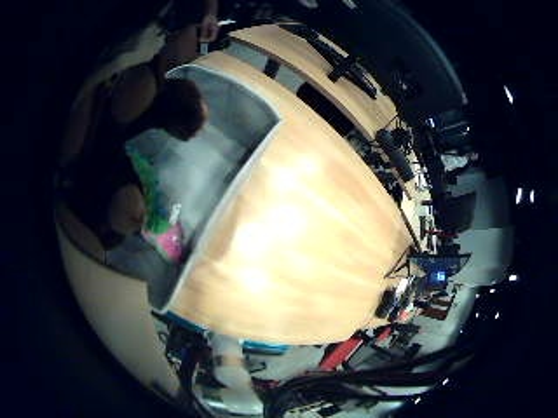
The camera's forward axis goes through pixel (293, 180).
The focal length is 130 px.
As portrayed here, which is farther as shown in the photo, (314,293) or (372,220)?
(372,220)

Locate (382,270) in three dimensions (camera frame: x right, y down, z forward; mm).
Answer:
(445, 390, 494)

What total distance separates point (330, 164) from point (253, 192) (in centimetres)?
26.1

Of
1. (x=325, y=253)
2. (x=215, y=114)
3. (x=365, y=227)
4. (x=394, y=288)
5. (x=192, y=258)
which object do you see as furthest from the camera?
(x=394, y=288)

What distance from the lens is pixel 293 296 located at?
12.24 inches

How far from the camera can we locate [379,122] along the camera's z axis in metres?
0.501

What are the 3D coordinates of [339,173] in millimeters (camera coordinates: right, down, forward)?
(160, -62, 427)

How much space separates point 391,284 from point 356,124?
1001 mm

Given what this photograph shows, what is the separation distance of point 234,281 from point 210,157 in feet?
0.974

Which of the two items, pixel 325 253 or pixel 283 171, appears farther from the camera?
pixel 325 253

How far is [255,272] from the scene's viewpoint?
282 millimetres

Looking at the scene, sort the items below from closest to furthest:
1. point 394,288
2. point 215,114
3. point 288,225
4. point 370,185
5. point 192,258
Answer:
1. point 192,258
2. point 215,114
3. point 288,225
4. point 370,185
5. point 394,288

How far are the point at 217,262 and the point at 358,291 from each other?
0.538m

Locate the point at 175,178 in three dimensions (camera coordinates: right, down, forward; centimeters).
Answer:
(-25.6, -2.9, 22.3)

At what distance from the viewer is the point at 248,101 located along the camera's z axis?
0.178 m

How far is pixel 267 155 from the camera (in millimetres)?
331

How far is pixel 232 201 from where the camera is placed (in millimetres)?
283

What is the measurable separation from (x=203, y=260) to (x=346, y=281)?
45.9 cm

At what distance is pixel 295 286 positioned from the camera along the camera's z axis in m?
0.318

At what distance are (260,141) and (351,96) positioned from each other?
0.469 metres

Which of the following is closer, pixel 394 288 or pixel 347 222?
pixel 347 222

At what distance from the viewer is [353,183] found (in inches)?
17.74

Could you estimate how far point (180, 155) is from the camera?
23.0cm
